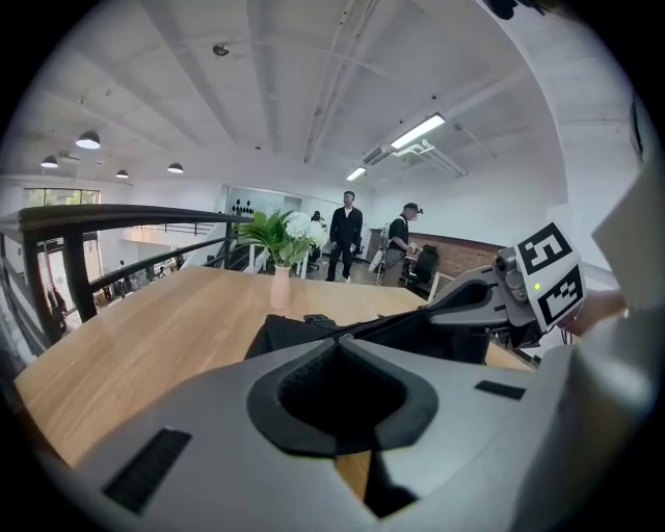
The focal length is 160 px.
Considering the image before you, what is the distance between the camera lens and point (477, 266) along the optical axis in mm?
2218

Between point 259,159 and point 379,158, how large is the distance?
13.348 feet

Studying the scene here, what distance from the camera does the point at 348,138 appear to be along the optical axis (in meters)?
3.34

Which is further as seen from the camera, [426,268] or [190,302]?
[426,268]

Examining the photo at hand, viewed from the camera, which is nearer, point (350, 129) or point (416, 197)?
point (350, 129)

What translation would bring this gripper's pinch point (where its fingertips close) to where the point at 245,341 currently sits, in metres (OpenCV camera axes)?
(-0.193, 0.111, 0.177)

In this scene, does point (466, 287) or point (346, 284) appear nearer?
point (466, 287)

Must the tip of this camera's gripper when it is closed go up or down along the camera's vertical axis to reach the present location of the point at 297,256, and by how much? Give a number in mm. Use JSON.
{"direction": "up", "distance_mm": 75}

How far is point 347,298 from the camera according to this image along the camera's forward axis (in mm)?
616

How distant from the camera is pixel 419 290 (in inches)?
128.65

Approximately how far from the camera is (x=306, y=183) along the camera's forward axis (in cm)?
524.3

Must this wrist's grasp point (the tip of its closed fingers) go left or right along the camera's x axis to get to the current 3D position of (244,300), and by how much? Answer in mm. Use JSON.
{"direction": "left", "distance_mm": 281}

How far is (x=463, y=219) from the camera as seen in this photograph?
8.071ft

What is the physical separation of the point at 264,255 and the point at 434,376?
11.134ft

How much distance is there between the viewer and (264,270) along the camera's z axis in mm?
2944

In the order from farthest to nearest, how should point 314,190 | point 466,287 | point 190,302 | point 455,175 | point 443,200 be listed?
point 314,190 → point 443,200 → point 455,175 → point 190,302 → point 466,287

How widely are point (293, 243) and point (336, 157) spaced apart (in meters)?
5.22

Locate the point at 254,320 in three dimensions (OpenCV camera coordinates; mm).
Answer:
(-203, 146, 364)

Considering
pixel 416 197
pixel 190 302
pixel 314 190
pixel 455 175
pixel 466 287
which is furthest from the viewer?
pixel 314 190

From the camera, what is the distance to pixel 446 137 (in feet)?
6.62

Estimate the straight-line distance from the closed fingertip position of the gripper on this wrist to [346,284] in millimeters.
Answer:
691

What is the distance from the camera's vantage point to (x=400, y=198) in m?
4.15

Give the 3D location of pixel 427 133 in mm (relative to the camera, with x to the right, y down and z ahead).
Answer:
(1718, -2380, 2094)

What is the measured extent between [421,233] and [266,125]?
15.342 ft

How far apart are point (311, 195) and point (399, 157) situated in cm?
323.8

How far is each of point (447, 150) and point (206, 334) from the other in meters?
4.08

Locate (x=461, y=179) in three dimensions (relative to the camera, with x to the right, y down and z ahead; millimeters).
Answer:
(2642, -1744, 2442)
